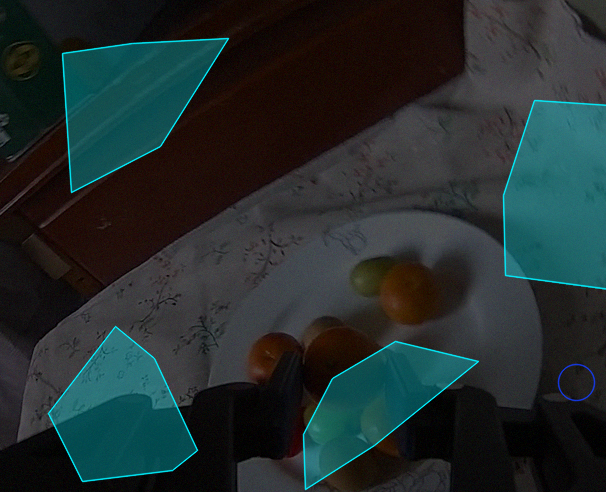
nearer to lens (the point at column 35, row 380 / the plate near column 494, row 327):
The plate near column 494, row 327.
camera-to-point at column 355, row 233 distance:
0.325 metres.
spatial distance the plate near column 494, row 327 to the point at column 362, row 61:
0.219 metres.
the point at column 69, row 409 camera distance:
0.401 metres.
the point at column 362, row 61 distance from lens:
0.348 metres.
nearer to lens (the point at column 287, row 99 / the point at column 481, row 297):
The point at column 481, row 297.
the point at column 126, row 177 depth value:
0.390 metres.
